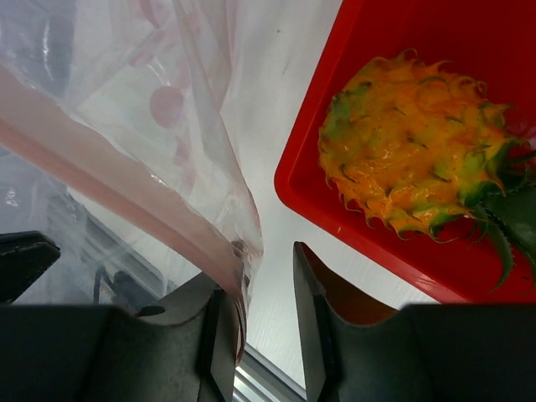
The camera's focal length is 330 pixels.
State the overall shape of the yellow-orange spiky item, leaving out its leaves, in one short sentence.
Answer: It is roughly oval.
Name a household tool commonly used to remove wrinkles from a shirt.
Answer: A clothes iron
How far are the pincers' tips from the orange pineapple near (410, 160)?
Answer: about 0.086 meters
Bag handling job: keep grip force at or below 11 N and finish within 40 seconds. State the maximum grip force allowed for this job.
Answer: 11 N
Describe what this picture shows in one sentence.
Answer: A dark gripper is at a clear plastic bag with pinkish markings, beside a red tray holding a spiky yellow-orange fruit with green leaves on a white surface.
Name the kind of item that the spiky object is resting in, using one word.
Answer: Tray
